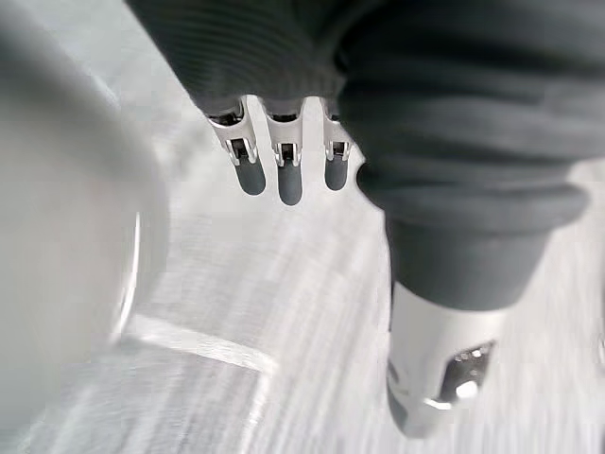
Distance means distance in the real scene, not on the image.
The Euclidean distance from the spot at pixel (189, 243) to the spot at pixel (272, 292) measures 20.6 cm.
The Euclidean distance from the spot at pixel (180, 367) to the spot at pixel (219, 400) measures 10.8 cm.
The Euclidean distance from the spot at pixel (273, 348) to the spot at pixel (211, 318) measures 16.0 cm.
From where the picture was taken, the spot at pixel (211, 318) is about 55.2 cm away.
